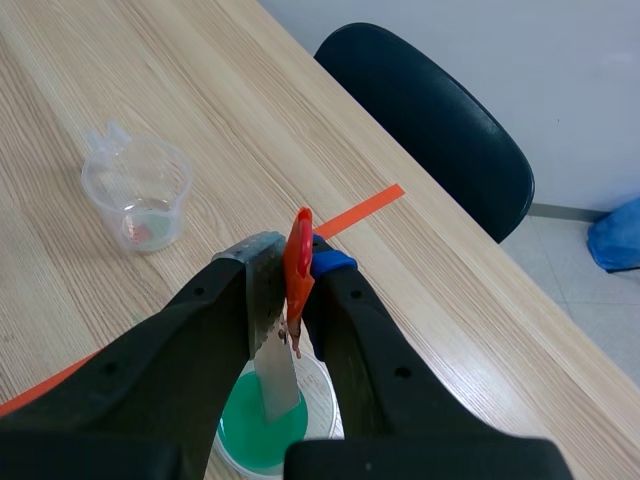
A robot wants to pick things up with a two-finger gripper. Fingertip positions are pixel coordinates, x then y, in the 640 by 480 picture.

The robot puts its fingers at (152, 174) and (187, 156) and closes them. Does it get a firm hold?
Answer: Yes

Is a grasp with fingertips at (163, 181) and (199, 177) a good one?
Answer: Yes

